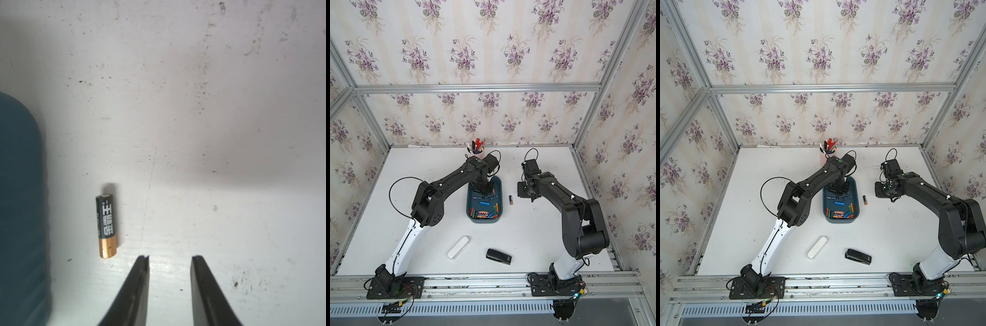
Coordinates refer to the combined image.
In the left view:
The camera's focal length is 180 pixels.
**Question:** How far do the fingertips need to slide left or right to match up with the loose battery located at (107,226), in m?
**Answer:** That's 0.049 m to the left.

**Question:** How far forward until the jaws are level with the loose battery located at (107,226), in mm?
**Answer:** Estimated 50 mm.

